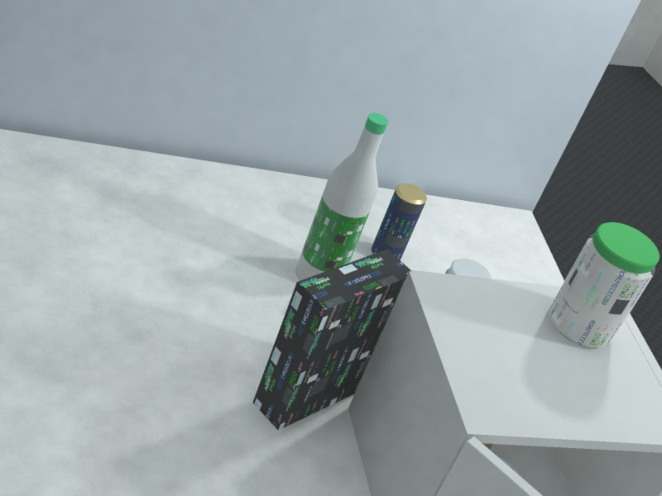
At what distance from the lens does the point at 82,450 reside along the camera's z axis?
4.377ft

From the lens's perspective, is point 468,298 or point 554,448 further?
point 554,448

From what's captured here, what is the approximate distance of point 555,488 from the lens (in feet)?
4.937

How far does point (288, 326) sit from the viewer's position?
1.383 meters

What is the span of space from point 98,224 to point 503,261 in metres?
0.704

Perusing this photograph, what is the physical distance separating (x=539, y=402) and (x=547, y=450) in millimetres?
330

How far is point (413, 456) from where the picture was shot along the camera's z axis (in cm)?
130.4

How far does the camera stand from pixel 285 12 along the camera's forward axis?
174.4 centimetres

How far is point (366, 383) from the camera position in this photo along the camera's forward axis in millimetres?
1469

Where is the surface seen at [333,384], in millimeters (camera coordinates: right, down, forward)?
(3, 185, 1479)

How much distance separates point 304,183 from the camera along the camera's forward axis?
192.3 cm

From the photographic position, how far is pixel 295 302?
1.362m

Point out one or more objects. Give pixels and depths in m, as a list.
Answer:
- box (328, 337): 1.377 m
- jar (604, 284): 1.300 m

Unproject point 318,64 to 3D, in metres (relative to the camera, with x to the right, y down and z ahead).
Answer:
(-0.021, -0.303, 1.815)

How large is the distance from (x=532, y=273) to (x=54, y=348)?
86.1cm

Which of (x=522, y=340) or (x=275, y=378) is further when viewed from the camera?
(x=275, y=378)

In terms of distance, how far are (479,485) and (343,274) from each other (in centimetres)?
33.8
